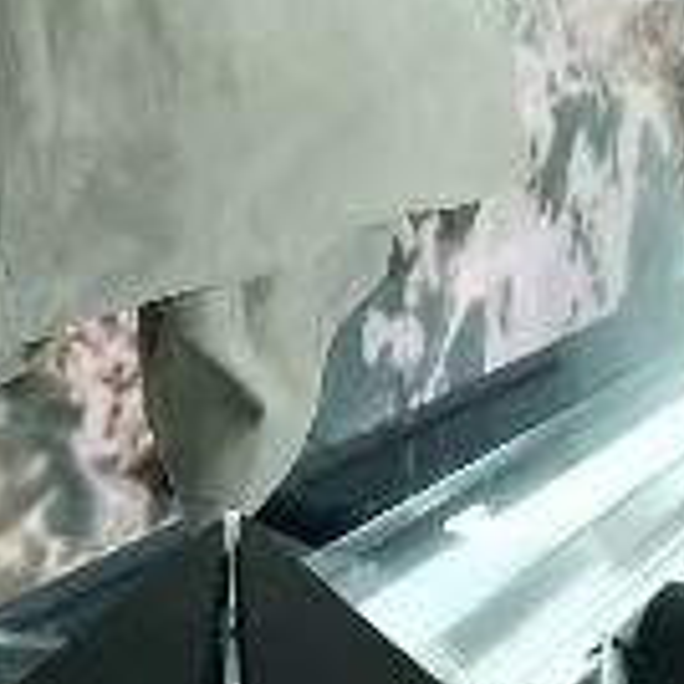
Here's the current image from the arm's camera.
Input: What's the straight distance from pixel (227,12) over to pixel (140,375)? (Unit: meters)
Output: distance from pixel (227,12) to pixel (140,375) is roughly 0.145 meters
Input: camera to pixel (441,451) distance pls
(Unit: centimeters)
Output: Pixel (441,451) appears at a camera distance of 58.9 centimeters.
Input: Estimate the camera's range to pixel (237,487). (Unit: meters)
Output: The camera sees pixel (237,487) at a depth of 0.433 meters.
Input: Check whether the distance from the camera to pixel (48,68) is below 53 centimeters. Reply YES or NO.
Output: YES
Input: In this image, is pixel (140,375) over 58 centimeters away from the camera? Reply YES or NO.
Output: NO
